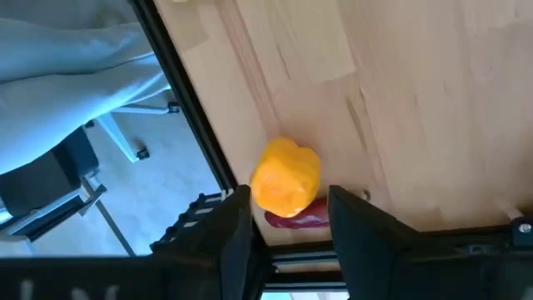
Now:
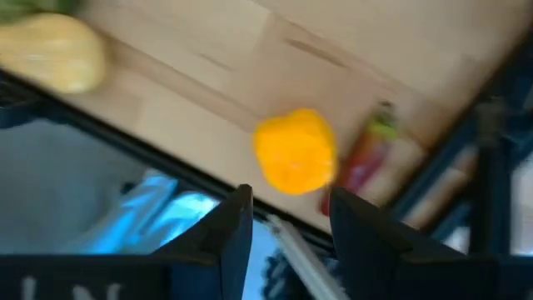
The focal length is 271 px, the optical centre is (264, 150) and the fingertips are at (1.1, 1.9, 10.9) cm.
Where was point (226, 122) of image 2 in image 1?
[255, 113]
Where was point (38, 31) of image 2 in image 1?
out of view
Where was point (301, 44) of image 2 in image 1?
[353, 109]
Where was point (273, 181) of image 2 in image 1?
[255, 187]
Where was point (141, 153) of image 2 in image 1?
[174, 76]
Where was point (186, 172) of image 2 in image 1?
[199, 122]
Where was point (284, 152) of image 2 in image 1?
[277, 178]
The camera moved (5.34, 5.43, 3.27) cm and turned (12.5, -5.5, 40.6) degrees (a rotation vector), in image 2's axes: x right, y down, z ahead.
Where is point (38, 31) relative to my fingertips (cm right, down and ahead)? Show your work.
Same point in image 1: out of view, so can't triangulate
Depth ≈ 22.9 cm
Right of the camera ≈ -19.3 cm
Down from the camera ≈ -10.2 cm
From the fingertips = (right, down, depth) - fingertips = (-19.3, -10.2, 22.9) - (1.1, 1.9, 10.9) = (-20.4, -12.1, 12.0) cm
Between the fingers? no
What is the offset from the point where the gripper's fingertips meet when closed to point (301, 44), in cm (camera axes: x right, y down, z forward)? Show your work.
Same point in image 1: (353, 109)
Lens distortion: small
Corrected for the turn = (353, 109) rotated by (-12.5, 5.5, -40.6) degrees = (349, 107)
Disparity in y = 107 - 44 = 63 px
Pixels from centre = 107 - 150 = -43 px
Depth = (focal length * move down - pixels from centre * move ahead) / disparity = (271 * 5.43 - (-43) * 3.27) / 63 = (1471.53 - (-140.61)) / 63 = 1612.14 / 63 = 25.6 cm
Right of the camera = (x - centre x) * depth / focal length = (301 - 264) * 25.6 / 271 = 3.5 cm
Down from the camera = (y - centre y) * depth / focal length = (44 - 150) * 25.6 / 271 = -10.0 cm
From the fingertips = (right, down, depth) - fingertips = (3.5, -10.0, 25.6) - (1.1, 1.9, 10.9) = (2.4, -11.9, 14.7) cm
Between the fingers? no
